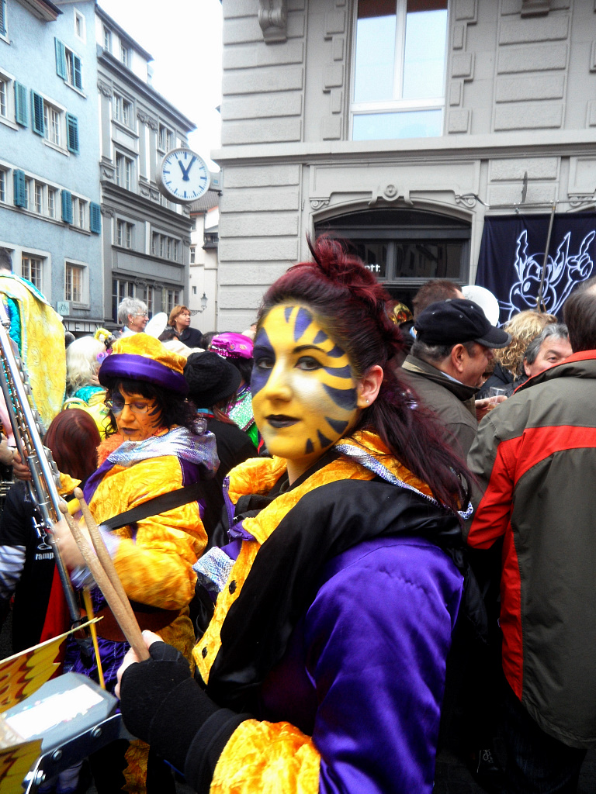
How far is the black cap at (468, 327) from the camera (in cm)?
146.0
